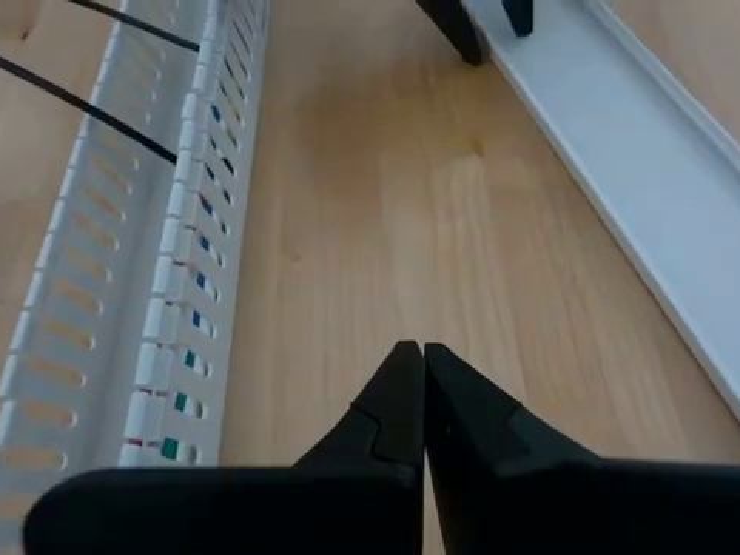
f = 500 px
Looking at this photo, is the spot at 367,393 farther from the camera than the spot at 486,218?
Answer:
No
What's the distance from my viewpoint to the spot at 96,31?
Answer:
Roughly 31.4 cm
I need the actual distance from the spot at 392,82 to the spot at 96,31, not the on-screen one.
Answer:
Roughly 20.6 cm
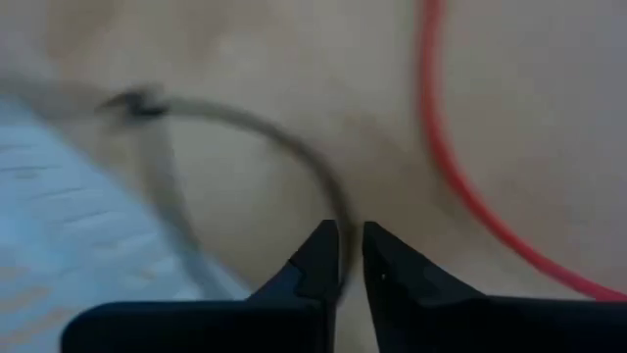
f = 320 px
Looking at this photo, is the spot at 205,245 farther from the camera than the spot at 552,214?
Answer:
Yes
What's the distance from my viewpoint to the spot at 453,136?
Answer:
Roughly 10.8 cm
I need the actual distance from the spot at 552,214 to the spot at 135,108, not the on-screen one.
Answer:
Roughly 16.1 cm
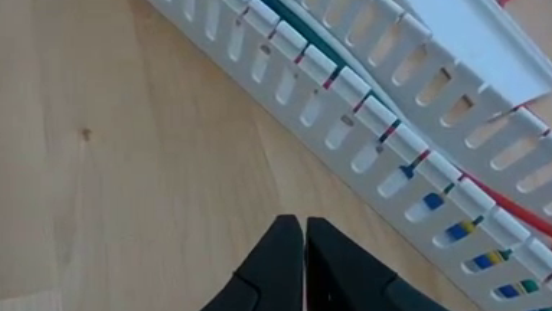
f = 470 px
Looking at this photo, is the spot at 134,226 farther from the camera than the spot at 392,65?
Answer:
No
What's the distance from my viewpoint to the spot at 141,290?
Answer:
Roughly 17.0 cm
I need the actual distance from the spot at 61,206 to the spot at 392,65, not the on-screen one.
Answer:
Roughly 16.1 cm
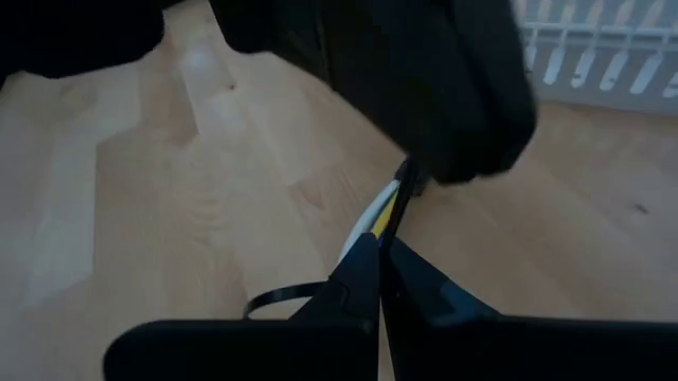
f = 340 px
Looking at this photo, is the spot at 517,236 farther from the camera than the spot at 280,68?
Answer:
No
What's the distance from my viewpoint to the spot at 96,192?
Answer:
Roughly 22.4 cm
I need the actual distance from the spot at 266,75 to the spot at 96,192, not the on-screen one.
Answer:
Roughly 13.9 cm
